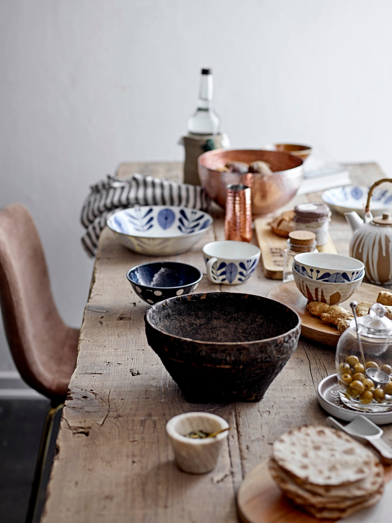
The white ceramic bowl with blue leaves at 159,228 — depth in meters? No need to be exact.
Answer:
1.9
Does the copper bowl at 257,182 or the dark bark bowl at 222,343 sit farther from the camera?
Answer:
copper bowl
